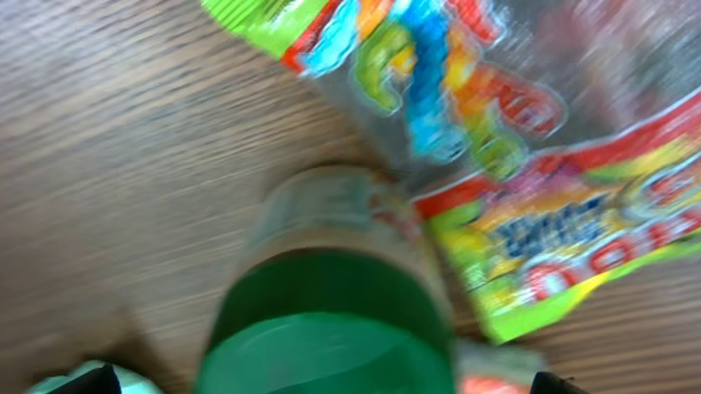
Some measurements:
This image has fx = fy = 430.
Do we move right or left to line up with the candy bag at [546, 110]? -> I'm going with right.
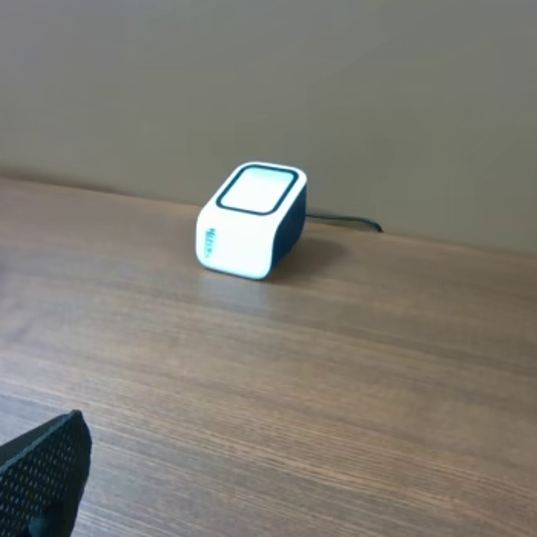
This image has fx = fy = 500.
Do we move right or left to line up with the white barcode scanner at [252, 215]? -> I'm going with left.
